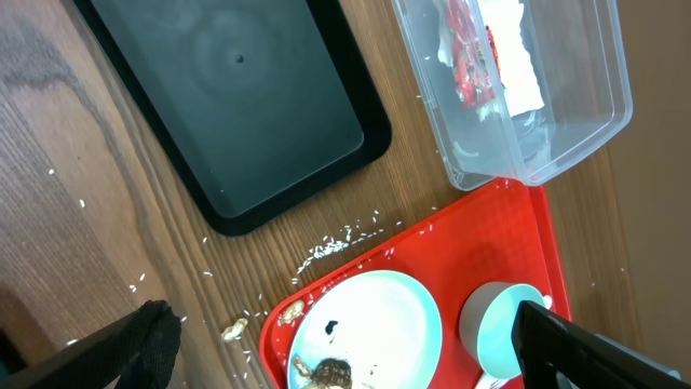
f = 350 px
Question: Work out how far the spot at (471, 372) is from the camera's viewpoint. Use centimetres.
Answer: 46.2

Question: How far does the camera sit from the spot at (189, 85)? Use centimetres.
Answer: 29.9

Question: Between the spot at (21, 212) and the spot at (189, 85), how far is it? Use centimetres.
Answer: 15.8

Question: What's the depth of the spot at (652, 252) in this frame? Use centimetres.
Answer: 55.6

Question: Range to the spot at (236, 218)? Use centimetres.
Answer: 32.4

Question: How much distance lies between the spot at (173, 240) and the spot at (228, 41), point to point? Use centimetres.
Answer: 18.2

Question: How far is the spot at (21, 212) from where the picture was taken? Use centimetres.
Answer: 26.1

